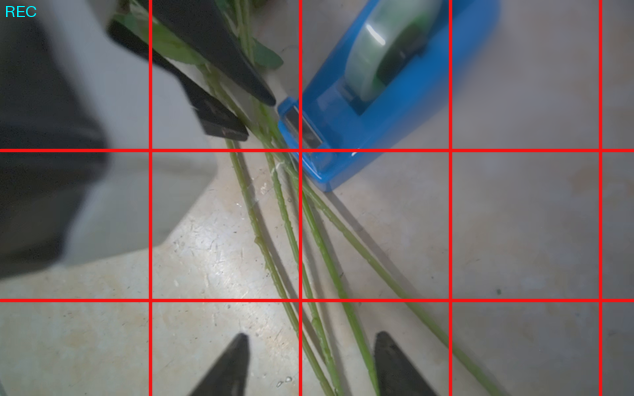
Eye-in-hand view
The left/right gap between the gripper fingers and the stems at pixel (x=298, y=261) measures 0.5 in to the left.
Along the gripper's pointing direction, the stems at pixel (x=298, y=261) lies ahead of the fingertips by 2.2 in.
